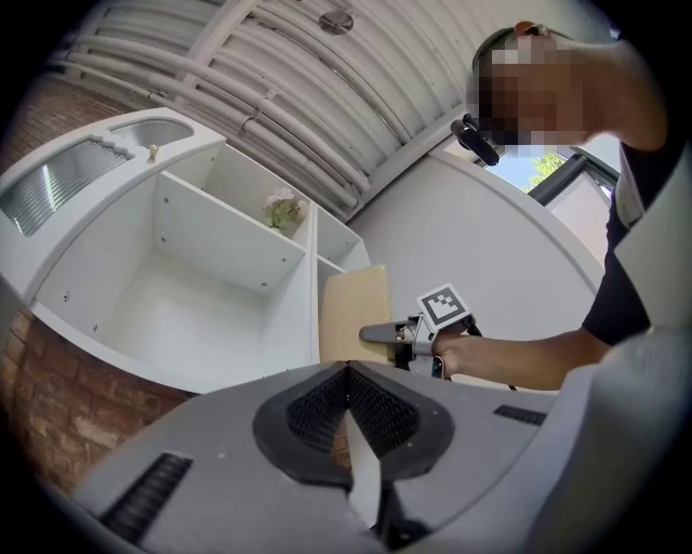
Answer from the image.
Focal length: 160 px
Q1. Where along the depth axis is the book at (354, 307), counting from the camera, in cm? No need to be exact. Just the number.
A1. 35

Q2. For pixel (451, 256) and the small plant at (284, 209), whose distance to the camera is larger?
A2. pixel (451, 256)

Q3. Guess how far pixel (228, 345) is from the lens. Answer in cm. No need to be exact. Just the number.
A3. 36

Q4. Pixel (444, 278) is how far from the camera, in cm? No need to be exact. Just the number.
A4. 78

